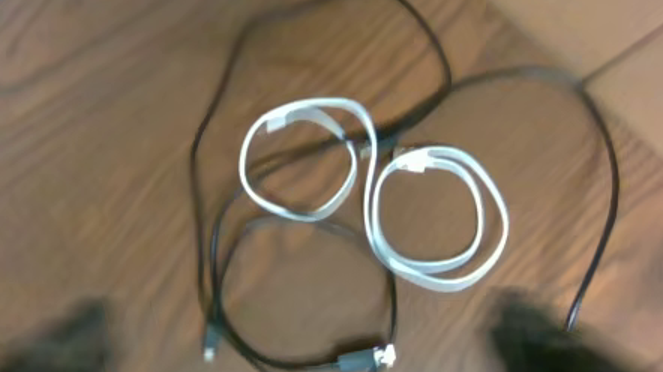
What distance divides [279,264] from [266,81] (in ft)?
0.504

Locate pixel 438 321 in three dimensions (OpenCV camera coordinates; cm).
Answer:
(8.0, 10.2, 37.9)

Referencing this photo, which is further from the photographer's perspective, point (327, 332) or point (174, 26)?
point (174, 26)

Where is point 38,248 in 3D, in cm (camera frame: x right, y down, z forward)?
(-23.3, 5.0, 36.9)

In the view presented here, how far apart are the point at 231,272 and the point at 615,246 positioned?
30.0cm

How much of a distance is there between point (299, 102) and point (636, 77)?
26.2 cm

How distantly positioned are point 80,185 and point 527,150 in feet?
1.202

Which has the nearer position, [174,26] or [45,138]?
[45,138]

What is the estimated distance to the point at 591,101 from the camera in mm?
424

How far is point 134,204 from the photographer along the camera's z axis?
381 millimetres

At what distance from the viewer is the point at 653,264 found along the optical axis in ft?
1.308

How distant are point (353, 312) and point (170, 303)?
0.140 m

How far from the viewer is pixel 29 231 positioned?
37.1 cm

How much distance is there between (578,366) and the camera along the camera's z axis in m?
0.070

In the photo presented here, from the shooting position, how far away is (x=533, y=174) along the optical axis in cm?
40.7

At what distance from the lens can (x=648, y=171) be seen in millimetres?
414

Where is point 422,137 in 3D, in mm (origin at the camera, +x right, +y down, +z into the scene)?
(74, -40, 408)

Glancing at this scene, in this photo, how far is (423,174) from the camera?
40.1cm

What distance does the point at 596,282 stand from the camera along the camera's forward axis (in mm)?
393

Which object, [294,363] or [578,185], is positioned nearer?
[294,363]

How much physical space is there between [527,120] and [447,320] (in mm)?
176
